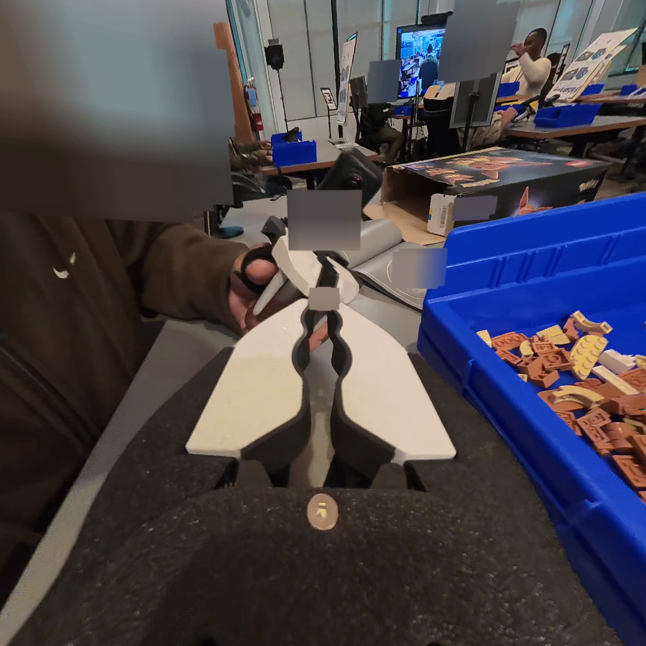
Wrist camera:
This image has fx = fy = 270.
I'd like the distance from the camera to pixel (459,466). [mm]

62 mm

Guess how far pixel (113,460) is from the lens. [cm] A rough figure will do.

22 cm

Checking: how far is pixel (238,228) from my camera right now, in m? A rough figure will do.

0.60 m

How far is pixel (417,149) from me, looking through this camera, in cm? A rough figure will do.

373 cm

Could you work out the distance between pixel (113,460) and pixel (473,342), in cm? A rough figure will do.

28 cm

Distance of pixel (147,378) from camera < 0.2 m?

no

